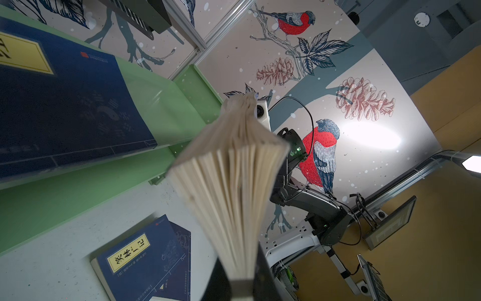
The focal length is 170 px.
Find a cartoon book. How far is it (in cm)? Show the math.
Location: (136, 266)
Edge pixels: (126, 238), (156, 287)
Span in the image = √((156 − 126)² + (287 − 238)²) = 57 px
Real span ≈ 12.2 cm
Distance = focal length × real span / span in the image = 170 × 12.2 / 57 = 36.4 cm
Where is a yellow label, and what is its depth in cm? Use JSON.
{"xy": [127, 253], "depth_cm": 37.2}
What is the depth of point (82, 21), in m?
0.43
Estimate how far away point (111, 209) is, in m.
0.42
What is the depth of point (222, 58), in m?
0.81
